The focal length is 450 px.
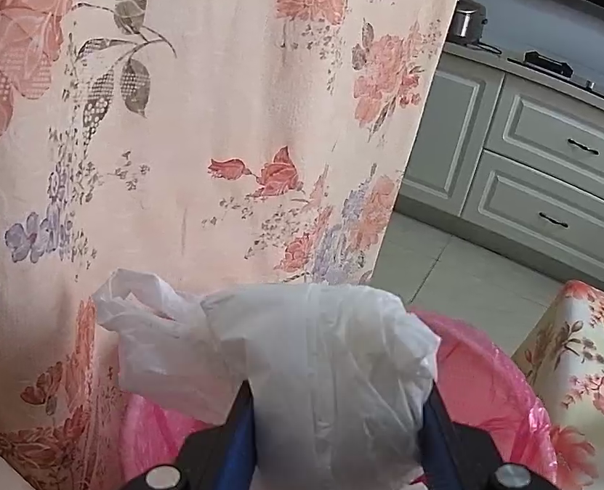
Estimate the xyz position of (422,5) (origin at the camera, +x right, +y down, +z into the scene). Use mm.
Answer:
(139, -294, 474)

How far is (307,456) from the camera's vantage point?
0.098 m

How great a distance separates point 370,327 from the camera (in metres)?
0.104

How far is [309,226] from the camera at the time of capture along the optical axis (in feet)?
1.402

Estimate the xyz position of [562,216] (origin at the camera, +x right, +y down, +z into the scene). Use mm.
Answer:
(1024, -131, 1563)

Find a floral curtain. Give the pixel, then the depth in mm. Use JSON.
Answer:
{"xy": [87, 59], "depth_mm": 176}

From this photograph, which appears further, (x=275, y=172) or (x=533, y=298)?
(x=533, y=298)

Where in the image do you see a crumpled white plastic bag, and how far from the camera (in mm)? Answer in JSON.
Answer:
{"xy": [327, 386], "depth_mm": 100}

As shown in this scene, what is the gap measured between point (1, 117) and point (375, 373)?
14.3 centimetres

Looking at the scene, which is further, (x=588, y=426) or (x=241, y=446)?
(x=588, y=426)

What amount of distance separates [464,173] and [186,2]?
167.7 centimetres

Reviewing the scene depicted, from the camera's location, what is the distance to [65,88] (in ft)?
0.528

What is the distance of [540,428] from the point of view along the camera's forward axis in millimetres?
220

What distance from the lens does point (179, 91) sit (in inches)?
9.55

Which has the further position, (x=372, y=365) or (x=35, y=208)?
(x=35, y=208)

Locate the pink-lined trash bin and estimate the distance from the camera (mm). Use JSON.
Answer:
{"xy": [493, 357], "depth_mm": 268}

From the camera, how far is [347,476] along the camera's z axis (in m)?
0.097

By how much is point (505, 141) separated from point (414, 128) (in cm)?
115.9

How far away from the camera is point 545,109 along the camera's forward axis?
57.08 inches

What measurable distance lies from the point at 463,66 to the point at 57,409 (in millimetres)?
1734
